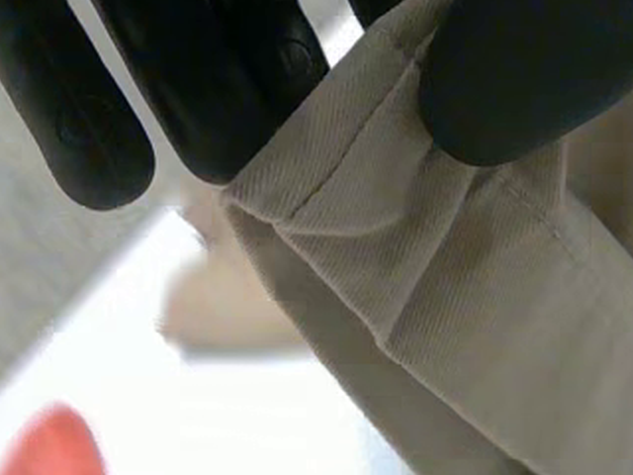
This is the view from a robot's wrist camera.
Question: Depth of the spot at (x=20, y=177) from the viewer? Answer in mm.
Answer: 659

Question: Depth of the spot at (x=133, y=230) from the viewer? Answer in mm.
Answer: 714

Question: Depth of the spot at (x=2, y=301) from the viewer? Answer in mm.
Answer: 677

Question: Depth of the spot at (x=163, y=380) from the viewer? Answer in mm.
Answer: 493

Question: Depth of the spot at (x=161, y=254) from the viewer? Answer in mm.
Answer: 644

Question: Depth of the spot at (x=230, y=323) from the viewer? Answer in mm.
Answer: 479

